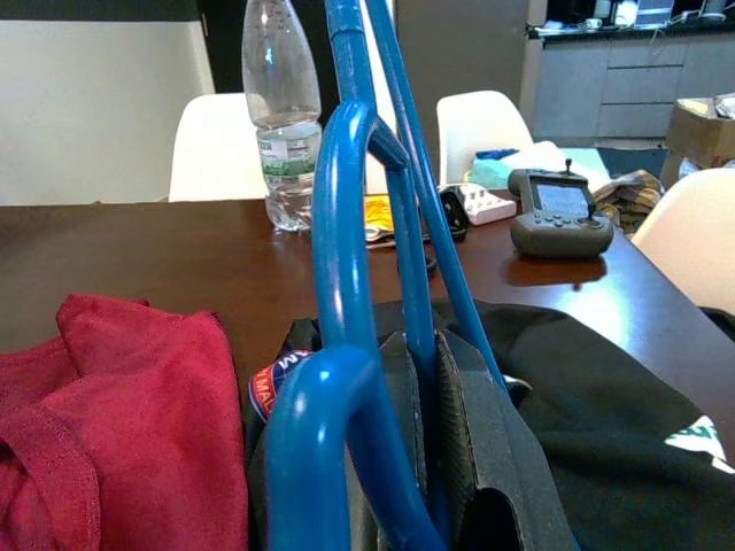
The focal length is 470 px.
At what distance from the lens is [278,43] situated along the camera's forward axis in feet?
1.562

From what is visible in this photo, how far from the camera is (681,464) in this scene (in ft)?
0.618

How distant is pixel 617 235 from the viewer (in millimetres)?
509

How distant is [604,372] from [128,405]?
11.34 inches

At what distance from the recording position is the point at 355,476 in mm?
61

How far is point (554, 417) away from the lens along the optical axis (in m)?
0.230

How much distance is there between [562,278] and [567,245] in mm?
38

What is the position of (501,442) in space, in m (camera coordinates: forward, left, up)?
(0.068, -0.020, -0.025)

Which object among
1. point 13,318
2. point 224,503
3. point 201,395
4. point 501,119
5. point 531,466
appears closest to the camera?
point 531,466

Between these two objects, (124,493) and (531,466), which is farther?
(124,493)

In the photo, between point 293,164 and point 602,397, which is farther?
point 293,164

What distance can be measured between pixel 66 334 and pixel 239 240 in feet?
0.798

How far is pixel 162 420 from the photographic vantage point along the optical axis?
274 millimetres

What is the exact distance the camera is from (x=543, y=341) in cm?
29.5

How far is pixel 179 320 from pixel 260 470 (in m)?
0.209

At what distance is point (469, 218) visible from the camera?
1.802ft

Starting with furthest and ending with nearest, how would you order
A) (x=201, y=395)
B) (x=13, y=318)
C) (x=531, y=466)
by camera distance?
(x=13, y=318) > (x=201, y=395) > (x=531, y=466)

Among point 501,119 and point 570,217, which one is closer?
point 570,217

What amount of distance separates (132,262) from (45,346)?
16.6 cm

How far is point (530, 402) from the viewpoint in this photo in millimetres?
237

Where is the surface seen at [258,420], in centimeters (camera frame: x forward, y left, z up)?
(24.0, 5.6, -7.8)

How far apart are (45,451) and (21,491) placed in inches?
0.77

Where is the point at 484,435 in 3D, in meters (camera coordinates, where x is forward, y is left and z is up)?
(0.069, -0.017, -0.025)
